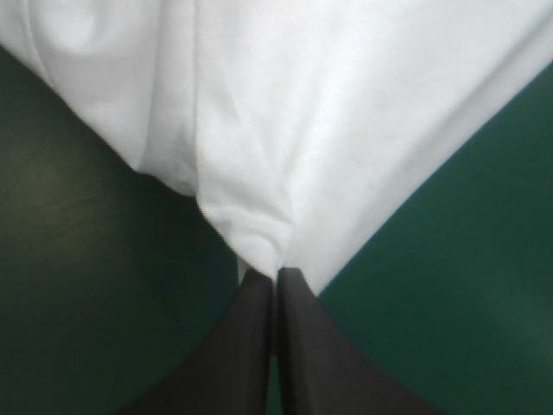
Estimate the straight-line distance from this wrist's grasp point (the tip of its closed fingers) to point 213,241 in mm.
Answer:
74

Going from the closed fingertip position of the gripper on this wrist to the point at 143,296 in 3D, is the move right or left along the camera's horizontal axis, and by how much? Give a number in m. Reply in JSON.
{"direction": "left", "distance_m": 0.059}

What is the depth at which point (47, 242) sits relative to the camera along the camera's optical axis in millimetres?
176

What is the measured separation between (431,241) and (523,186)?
50 mm

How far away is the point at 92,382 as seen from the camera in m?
0.198

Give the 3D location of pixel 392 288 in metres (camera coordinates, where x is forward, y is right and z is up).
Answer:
(0.209, 0.058, -0.050)

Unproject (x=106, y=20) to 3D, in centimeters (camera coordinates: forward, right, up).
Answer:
(14.7, -5.6, 5.6)

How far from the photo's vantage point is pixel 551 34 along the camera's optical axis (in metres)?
0.185

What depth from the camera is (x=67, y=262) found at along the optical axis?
0.180m

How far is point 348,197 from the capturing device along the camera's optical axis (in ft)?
0.586

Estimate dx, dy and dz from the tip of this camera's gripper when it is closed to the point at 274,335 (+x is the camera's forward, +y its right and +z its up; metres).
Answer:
(-0.011, -0.001, -0.006)

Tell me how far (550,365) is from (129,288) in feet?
0.758

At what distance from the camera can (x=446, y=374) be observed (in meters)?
0.230

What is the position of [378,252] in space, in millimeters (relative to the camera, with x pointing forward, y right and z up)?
(202, 50, -31)

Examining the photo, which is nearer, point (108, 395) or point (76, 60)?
point (76, 60)

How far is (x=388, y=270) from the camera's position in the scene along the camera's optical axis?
206 millimetres

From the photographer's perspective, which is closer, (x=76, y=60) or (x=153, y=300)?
(x=76, y=60)

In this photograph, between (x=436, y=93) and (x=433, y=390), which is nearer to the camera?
(x=436, y=93)

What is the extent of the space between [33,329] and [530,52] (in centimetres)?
24.5

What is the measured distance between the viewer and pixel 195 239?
0.612 ft

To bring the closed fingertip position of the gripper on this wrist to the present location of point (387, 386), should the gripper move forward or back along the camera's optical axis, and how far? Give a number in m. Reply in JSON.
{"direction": "back", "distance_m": 0.055}

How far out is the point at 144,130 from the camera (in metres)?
0.158

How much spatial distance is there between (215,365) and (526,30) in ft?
0.610

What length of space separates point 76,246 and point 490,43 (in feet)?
0.628

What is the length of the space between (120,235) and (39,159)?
0.043 m
